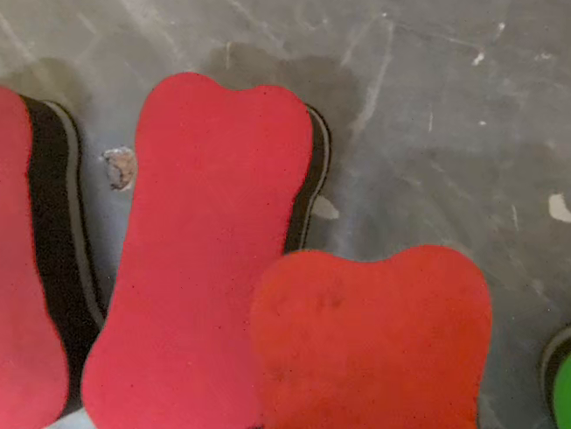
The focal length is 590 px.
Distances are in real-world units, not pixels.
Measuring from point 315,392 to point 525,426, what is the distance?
61 mm

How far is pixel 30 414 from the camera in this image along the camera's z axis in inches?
5.36

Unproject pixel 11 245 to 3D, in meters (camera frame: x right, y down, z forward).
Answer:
(-0.057, 0.005, 0.137)

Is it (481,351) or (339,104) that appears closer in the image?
(481,351)

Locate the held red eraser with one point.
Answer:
(371, 369)

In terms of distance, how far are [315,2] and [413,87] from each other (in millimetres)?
31

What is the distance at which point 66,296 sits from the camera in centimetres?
14.1

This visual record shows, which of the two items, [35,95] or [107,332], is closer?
[107,332]

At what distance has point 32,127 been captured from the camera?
0.449ft

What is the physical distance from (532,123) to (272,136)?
0.06 m

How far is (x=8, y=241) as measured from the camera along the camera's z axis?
13.7 centimetres

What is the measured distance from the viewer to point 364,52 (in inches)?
5.39

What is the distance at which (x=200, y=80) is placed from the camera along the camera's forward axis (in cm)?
12.5

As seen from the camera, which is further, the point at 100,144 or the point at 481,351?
the point at 100,144

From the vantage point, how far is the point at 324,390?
9.3 centimetres

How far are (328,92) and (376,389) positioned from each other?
0.231ft

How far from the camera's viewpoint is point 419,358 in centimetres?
9.0

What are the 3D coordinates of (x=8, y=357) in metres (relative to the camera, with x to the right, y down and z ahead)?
(-0.056, 0.026, 0.137)
